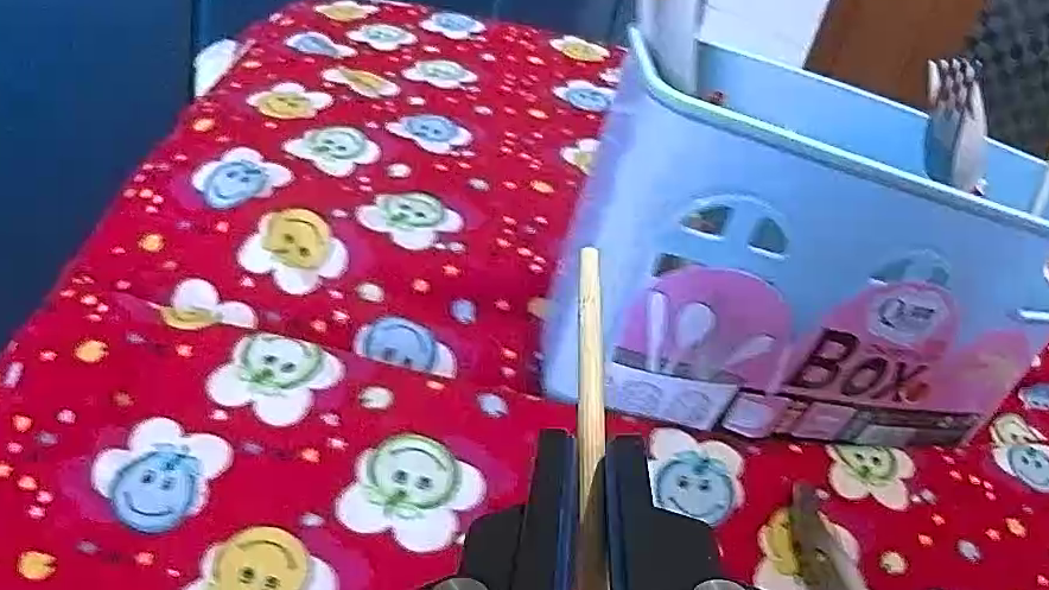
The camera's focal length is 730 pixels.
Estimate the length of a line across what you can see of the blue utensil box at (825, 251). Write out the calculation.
True span: about 12.5 cm
Edges: (774, 435), (870, 94)
Apparent span = sqrt((870 - 774)^2 + (435 - 94)^2) = 354 px
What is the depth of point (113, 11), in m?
0.464
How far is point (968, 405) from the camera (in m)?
0.259
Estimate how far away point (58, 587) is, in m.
0.134
